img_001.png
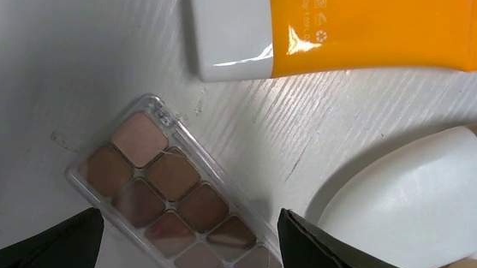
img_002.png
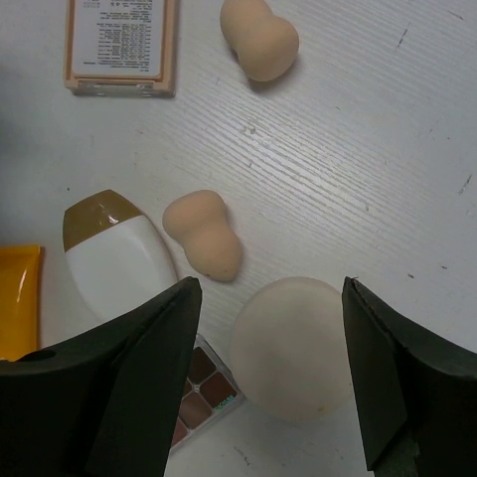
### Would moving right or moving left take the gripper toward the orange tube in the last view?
left

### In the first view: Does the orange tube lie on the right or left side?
right

